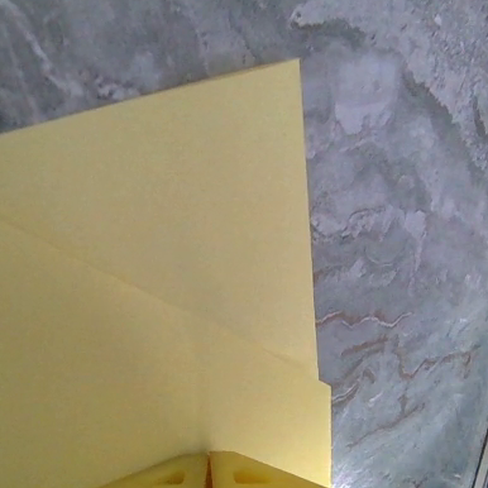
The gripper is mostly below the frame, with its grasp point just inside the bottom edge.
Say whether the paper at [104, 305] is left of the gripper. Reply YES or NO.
YES
